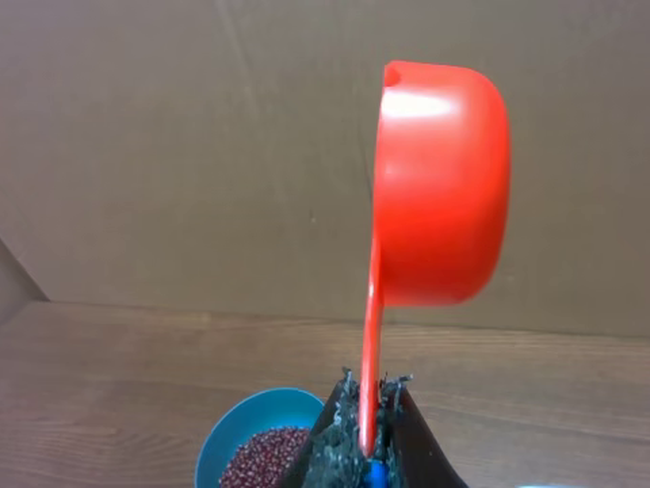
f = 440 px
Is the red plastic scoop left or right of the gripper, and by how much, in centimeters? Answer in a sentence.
The arm's lateral step to align the jaws with the red plastic scoop is 1.3 cm right.
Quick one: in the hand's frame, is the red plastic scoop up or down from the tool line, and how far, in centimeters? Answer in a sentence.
In the gripper's frame, the red plastic scoop sits relative to its pointing line, up or down, at 4.9 cm up.
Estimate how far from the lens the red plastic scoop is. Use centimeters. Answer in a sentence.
The estimated depth of the red plastic scoop from the camera is 9.3 cm.
